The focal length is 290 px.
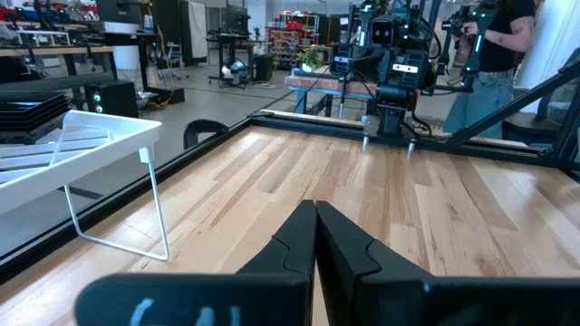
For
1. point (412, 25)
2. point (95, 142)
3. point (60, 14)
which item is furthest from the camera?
point (60, 14)

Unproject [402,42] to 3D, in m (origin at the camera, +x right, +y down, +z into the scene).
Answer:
(0.212, -0.237, 0.559)

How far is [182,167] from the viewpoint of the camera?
1.779ft

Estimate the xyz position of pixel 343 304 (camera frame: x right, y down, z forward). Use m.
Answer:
(0.012, 0.033, 0.070)

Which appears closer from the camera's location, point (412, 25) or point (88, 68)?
point (412, 25)

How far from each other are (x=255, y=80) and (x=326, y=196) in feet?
15.593

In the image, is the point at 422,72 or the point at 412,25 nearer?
the point at 422,72

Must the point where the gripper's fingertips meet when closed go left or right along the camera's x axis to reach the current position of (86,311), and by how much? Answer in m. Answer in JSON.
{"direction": "left", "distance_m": 0.035}

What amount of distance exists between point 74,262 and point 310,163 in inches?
16.00

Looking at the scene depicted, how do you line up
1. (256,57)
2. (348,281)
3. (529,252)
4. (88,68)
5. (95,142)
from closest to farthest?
1. (348,281)
2. (95,142)
3. (529,252)
4. (88,68)
5. (256,57)

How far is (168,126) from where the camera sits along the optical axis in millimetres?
3380

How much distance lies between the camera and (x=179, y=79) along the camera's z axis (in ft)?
16.330

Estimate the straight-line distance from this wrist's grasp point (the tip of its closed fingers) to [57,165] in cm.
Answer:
16.6

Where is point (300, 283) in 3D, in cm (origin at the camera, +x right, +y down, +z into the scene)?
(0.1, 1.4, 3.5)

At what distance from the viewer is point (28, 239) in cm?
31.4

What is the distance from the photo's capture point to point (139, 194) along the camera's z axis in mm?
444

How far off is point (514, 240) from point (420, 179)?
189 mm

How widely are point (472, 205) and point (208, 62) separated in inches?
197.01

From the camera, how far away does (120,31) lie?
3587 millimetres

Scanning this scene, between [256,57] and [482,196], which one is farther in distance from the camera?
[256,57]

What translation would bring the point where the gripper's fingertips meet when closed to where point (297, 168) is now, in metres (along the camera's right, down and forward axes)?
(0.001, -0.014, 0.459)

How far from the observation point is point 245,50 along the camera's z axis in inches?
186.62

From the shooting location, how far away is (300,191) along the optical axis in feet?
1.589

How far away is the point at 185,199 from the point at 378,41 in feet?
1.462

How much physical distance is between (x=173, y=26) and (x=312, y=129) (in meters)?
4.333

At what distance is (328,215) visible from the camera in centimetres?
9.1

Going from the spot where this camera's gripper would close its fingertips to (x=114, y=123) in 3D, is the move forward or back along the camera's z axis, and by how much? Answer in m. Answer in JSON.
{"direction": "forward", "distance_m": 0.157}
